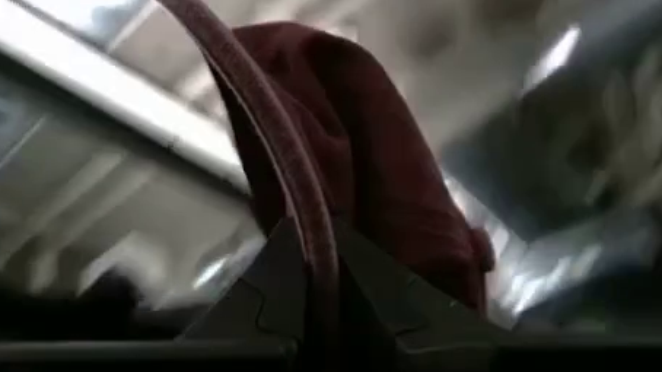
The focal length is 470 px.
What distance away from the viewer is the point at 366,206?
0.150 m

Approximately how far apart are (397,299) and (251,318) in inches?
0.83

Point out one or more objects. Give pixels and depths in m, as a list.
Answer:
- crown (374, 150): 0.153 m

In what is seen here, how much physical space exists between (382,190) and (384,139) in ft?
0.056

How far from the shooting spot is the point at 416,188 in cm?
15.3

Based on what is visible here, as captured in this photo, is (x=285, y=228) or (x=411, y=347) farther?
(x=285, y=228)

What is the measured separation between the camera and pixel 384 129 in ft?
0.513

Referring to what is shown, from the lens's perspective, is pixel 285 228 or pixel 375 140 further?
pixel 375 140

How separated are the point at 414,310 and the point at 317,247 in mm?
24

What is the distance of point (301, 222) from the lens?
0.287 feet

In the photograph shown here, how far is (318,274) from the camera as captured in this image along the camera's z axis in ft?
0.275

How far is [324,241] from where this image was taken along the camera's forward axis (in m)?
0.086

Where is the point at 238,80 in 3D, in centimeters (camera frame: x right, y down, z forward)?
(-1.7, -1.9, 8.5)

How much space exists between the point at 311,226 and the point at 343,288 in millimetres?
12

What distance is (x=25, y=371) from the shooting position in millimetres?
32

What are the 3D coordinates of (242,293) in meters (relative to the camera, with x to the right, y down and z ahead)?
(-0.013, 0.016, 0.068)

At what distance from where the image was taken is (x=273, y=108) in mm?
86
